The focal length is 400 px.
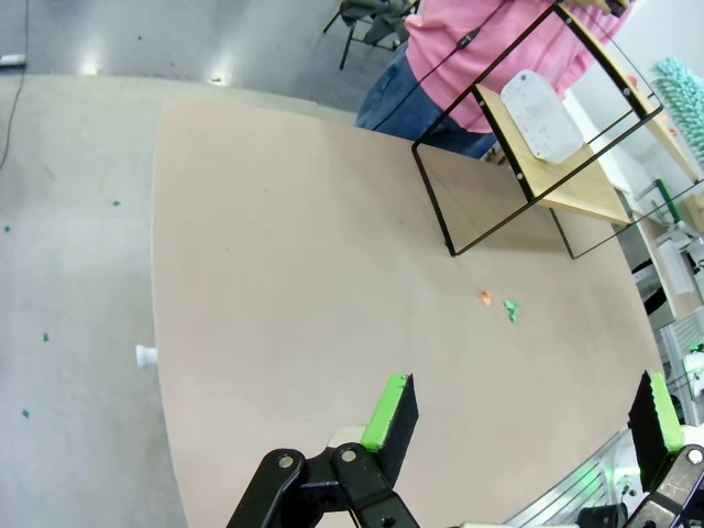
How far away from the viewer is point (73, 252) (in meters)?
1.05

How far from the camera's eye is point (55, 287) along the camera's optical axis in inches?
38.21

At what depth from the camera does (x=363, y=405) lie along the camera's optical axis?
46.8 cm

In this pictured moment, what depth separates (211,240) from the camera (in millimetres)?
432

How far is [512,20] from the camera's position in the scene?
0.62 meters

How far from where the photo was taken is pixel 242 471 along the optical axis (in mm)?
331

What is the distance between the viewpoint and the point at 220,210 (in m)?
0.46

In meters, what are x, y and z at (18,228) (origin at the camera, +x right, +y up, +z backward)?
(-1.107, 0.184, -0.935)

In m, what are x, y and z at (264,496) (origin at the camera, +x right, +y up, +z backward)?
(-0.022, -0.049, -0.081)

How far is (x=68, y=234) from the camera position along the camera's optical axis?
106.0cm

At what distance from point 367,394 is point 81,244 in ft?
3.74

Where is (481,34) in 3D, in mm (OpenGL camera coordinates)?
(241, 497, -656)

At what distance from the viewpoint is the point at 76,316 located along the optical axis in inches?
38.89
